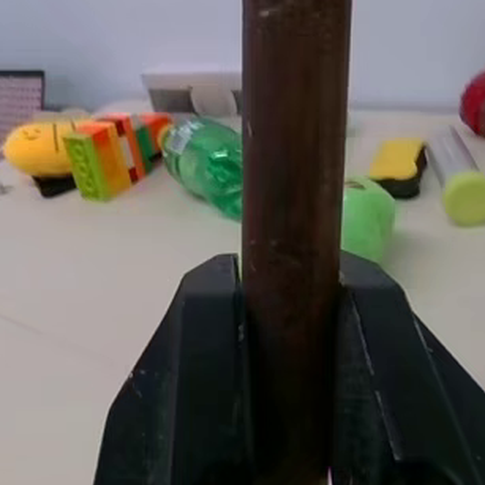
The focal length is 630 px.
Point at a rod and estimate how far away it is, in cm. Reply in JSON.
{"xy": [300, 73], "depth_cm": 7.0}
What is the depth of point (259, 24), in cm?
7.1
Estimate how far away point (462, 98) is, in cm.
52.6
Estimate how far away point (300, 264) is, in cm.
7.4
